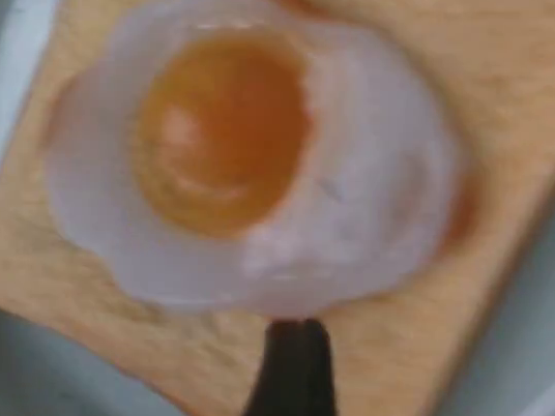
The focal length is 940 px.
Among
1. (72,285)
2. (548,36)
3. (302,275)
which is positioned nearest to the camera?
(548,36)

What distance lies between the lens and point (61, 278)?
0.215 metres

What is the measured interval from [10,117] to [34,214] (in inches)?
1.28

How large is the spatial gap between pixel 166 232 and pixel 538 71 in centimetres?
8.2

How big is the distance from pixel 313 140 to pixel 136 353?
65mm

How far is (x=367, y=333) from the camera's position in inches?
7.60

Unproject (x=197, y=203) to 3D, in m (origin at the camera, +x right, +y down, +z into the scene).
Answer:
(-0.017, -0.001, 0.196)

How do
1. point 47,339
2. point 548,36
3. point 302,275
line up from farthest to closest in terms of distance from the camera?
point 47,339, point 302,275, point 548,36

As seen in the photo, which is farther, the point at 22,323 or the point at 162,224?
the point at 22,323

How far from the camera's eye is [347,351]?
0.641 feet

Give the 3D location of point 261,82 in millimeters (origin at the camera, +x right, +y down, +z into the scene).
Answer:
(-3, -25, 186)

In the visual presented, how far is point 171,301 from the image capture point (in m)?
0.203

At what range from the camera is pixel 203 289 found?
0.201m

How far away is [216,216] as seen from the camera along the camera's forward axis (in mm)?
195

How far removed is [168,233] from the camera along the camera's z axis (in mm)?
201

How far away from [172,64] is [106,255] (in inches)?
1.80

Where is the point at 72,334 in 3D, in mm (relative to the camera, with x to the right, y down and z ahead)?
(-47, 29, 215)

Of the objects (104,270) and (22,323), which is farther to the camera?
(22,323)

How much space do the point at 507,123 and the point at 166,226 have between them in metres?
0.073

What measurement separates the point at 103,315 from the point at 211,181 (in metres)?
0.044

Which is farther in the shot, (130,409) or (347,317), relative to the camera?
(130,409)

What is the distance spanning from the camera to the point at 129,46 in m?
0.198

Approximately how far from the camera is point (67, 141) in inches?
8.05
